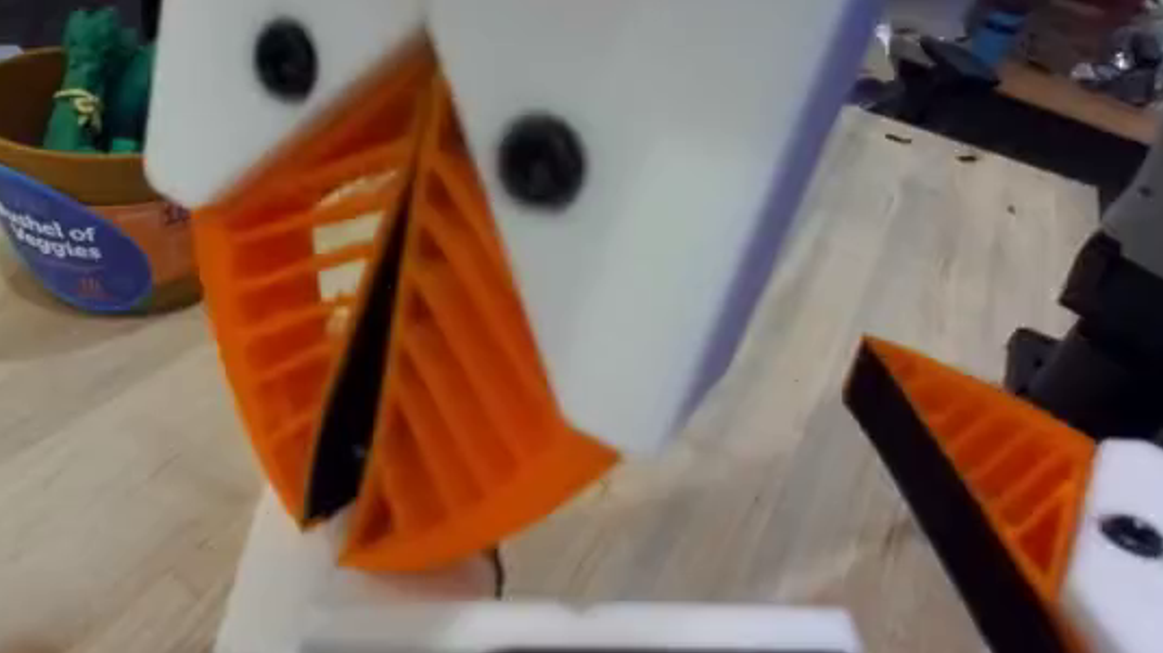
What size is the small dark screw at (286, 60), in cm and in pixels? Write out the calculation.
Actual size: about 1.2 cm
Edges: (286, 18), (286, 100)
Size in pixels = 100 - 18 = 82 px
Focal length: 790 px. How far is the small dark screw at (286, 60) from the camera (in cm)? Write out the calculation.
Distance = focal length * actual size / size in pixels = 790 * 1.2 / 82 = 11.6 cm
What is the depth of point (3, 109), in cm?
41.6
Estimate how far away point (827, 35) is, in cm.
7.9
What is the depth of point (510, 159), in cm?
10.0
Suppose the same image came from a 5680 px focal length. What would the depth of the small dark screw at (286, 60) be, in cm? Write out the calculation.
Distance = focal length * actual size / size in pixels = 5680 * 1.2 / 82 = 83.1 cm
